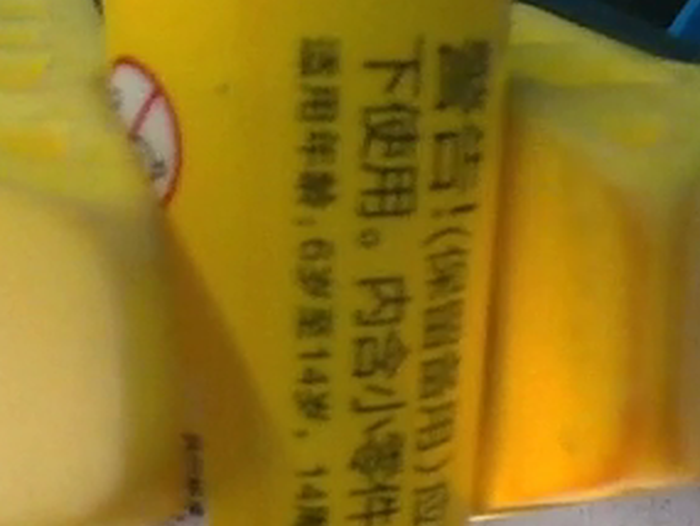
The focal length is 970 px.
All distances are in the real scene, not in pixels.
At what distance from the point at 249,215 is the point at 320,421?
1.3 centimetres

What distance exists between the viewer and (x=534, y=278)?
5.9 centimetres

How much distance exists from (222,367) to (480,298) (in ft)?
0.054

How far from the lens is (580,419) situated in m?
0.057

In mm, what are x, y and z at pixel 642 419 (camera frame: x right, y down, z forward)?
(16, 9, 54)

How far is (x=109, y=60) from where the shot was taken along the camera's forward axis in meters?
0.059

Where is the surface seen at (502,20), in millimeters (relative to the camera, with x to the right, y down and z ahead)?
(9, -14, 60)

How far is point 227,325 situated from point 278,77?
1.4cm

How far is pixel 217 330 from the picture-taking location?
55mm

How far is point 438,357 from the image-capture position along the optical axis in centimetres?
5.9

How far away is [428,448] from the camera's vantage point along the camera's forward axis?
0.196 feet

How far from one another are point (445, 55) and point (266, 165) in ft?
0.038

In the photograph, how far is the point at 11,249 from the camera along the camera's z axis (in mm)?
47

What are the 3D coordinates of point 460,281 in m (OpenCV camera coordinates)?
(0.006, 0.001, 0.058)

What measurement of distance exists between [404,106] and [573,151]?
10 millimetres

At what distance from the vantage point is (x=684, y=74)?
2.84 inches

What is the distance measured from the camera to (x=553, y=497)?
60mm
